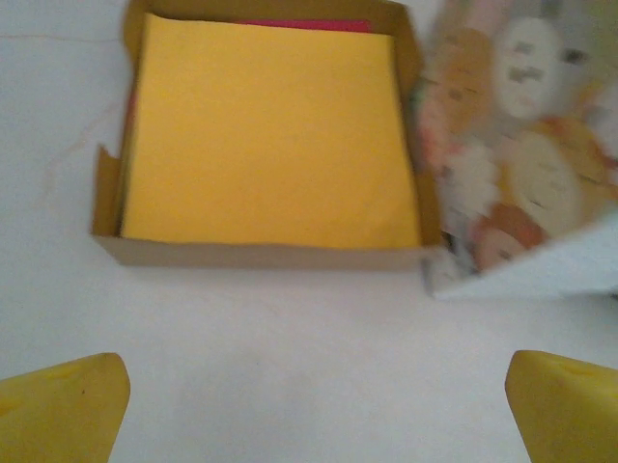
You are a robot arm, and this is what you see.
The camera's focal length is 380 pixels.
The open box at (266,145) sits 11.1 inches from the camera.
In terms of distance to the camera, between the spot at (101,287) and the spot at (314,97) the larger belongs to the spot at (314,97).
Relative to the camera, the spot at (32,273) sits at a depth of 9.5 inches.
